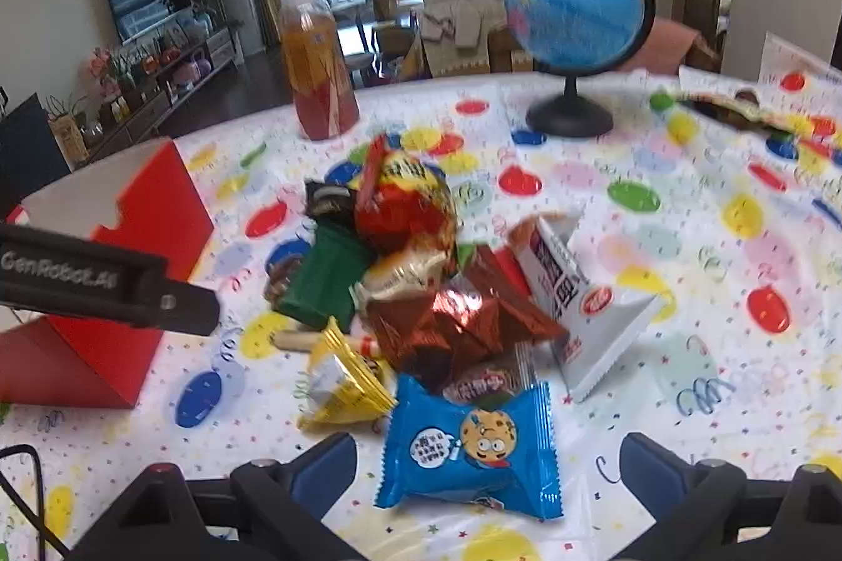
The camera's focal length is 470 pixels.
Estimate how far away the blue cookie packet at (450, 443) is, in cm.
22.5
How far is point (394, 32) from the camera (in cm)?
265.2
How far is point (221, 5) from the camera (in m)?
3.010
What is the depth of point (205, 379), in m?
0.281
